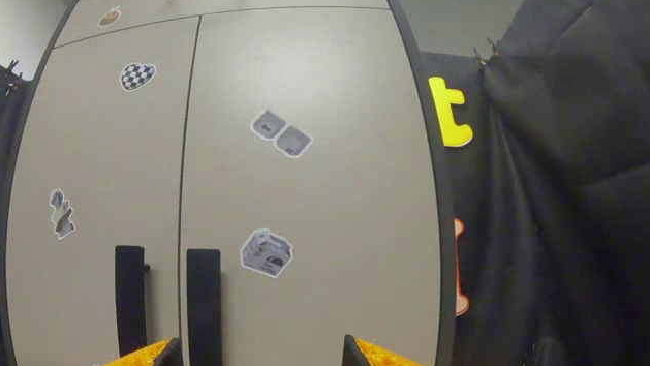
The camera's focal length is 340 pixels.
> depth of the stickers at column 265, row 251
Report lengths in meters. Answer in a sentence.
The depth of the stickers at column 265, row 251 is 0.288 meters.
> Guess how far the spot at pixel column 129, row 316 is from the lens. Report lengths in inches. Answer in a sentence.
The range from the camera to the spot at pixel column 129, row 316 is 9.0 inches.
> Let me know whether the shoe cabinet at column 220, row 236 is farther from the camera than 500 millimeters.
No.
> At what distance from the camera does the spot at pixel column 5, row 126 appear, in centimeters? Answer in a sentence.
The distance from the camera to the spot at pixel column 5, row 126 is 56.7 centimeters.
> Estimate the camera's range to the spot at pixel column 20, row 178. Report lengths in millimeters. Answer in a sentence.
The camera is separated from the spot at pixel column 20, row 178 by 289 millimeters.
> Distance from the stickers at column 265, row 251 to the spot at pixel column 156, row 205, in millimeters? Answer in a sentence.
From the spot at pixel column 156, row 205 to the stickers at column 265, row 251 it is 121 millimeters.
